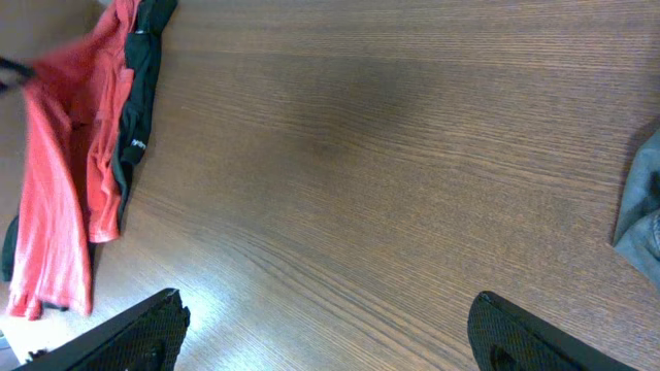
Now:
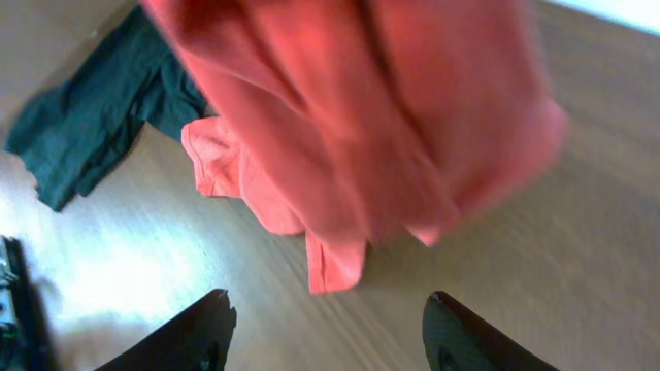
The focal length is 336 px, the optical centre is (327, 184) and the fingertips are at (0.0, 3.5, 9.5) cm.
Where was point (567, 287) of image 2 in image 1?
[456, 167]
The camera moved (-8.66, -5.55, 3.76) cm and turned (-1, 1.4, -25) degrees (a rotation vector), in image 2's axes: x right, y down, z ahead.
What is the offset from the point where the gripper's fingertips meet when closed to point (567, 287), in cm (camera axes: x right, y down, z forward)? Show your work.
Match in image 1: (456, 167)
Lens distortion: small
Without the rotation = (456, 167) rotated by (1, -1.4, 25) degrees = (443, 215)
Parallax in x = 443 - 567 = -124 px
Pixels from centre = 443 - 327 = 116 px
Depth = (focal length · move right - pixels from centre · move ahead) / parallax = (336 · (-8.66) - 116 · 3.76) / (-124) = (-2909.76 - 436.16) / (-124) = -3345.92 / (-124) = 27.0 cm
Right of the camera ≈ 19.6 cm
Down from the camera ≈ 8.3 cm
From the fingertips = (right, down, depth) - fingertips = (19.6, 8.3, 27.0) - (0.0, 3.5, 9.5) = (19.6, 4.8, 17.5) cm
Is that point where the fingertips would close? no
